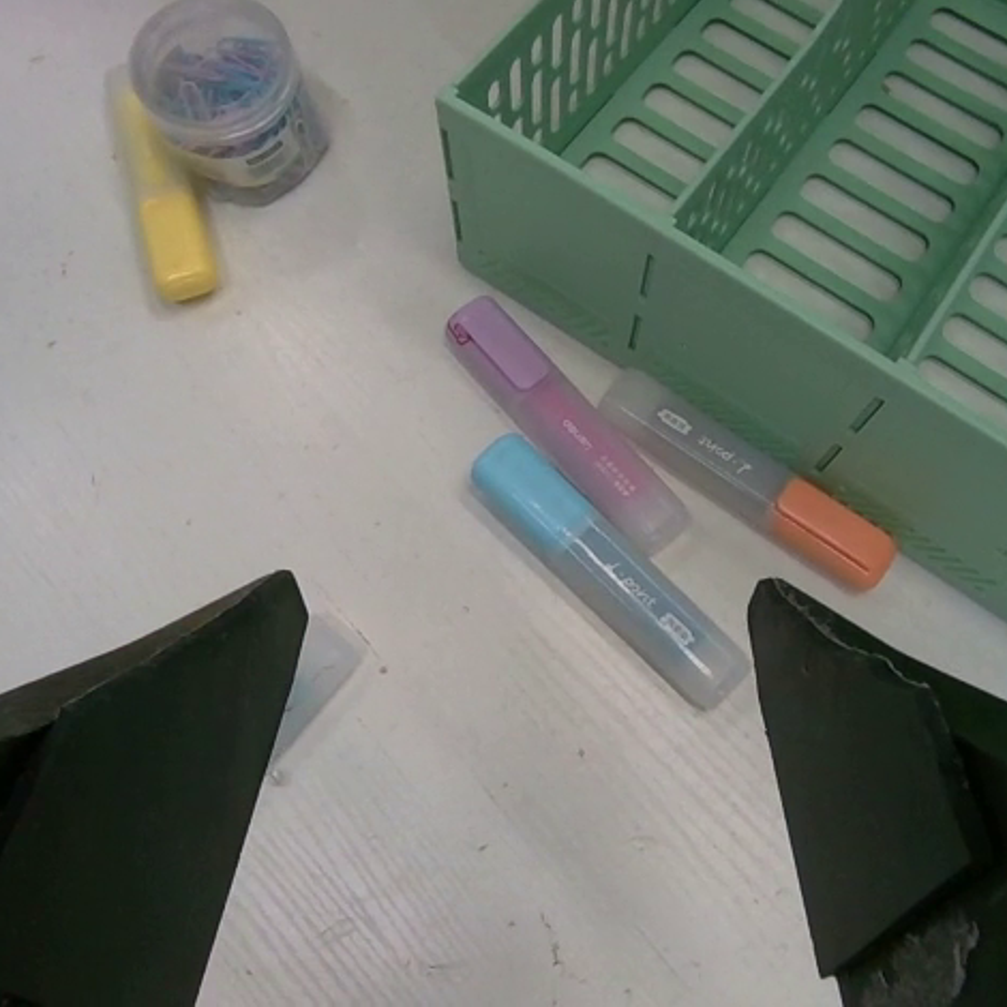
the orange-capped highlighter length estimate	11.6 cm
width (the orange-capped highlighter)	2.3 cm
the orange-capped highlighter depth from viewpoint	30.5 cm
